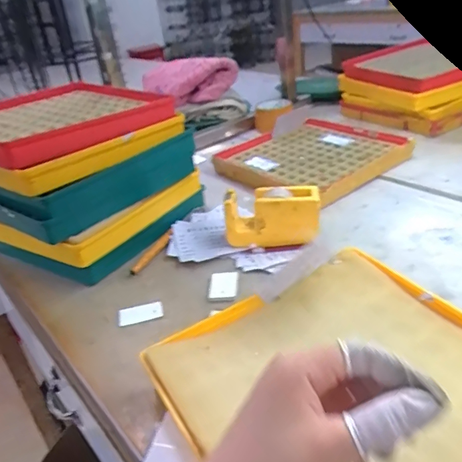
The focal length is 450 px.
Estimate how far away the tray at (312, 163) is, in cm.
86.2
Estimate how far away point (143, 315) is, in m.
0.53
